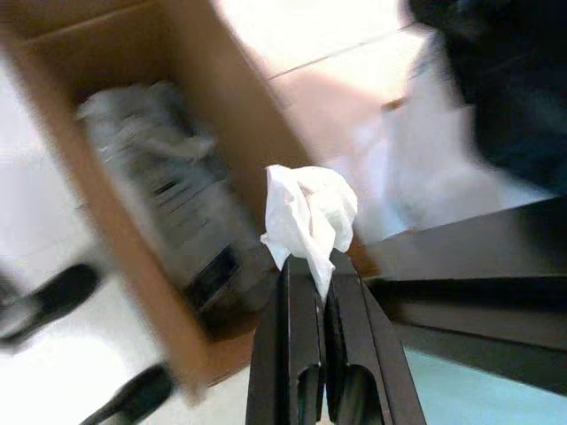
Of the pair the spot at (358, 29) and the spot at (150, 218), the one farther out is the spot at (358, 29).
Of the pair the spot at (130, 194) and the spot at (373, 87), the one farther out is the spot at (373, 87).
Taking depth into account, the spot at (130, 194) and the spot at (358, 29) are 72.0 cm apart.
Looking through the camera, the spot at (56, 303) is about 59.0 cm away.
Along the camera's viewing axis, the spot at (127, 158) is 53.0 cm out.
